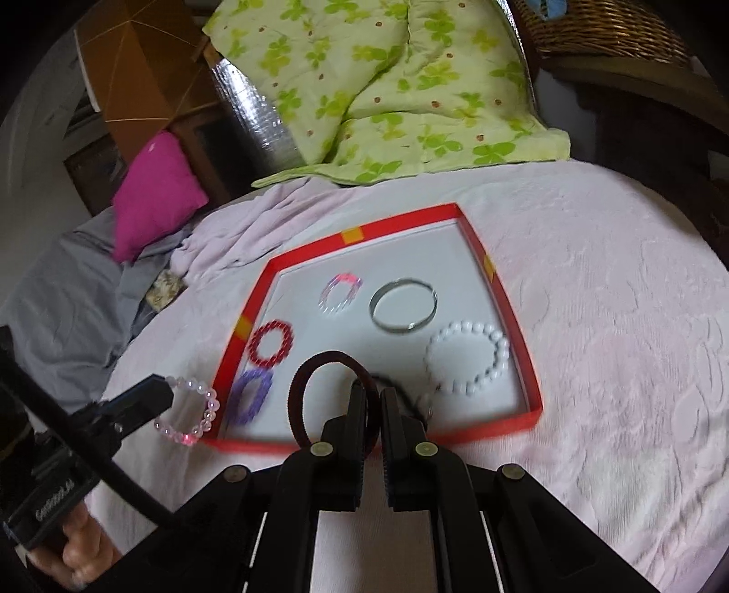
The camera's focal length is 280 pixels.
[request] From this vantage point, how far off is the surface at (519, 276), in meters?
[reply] 0.241
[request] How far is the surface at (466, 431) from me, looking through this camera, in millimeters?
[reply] 141
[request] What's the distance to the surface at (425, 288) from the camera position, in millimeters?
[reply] 264
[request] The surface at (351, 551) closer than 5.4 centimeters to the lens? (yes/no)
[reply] no
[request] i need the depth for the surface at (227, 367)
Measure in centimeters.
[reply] 26.1
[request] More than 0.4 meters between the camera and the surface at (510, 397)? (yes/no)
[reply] no
